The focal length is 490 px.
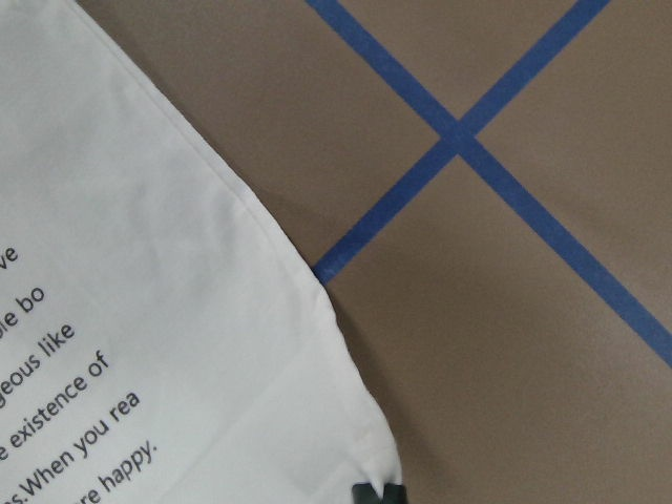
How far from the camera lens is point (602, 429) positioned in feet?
0.692

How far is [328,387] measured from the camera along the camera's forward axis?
0.642 feet

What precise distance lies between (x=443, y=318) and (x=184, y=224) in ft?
0.401

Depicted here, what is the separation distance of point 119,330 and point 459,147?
169mm

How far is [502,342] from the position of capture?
0.213m

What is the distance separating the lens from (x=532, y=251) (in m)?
0.211

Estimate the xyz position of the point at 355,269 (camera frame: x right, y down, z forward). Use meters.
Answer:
(0.008, 0.008, 0.217)

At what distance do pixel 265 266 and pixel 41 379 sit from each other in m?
0.111

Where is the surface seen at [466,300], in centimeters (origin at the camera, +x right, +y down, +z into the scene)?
(5.7, 2.2, 21.4)

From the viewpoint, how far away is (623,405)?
8.26 inches

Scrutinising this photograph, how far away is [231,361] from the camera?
8.24 inches

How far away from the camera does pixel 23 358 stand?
0.706 feet

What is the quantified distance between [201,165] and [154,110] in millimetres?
33

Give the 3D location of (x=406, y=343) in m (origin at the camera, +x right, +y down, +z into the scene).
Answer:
(0.031, 0.042, 0.217)

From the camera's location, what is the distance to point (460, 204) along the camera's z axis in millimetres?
213

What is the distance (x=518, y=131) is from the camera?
0.210 metres

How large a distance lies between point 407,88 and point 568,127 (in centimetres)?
7.1

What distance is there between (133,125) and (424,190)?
5.24 inches
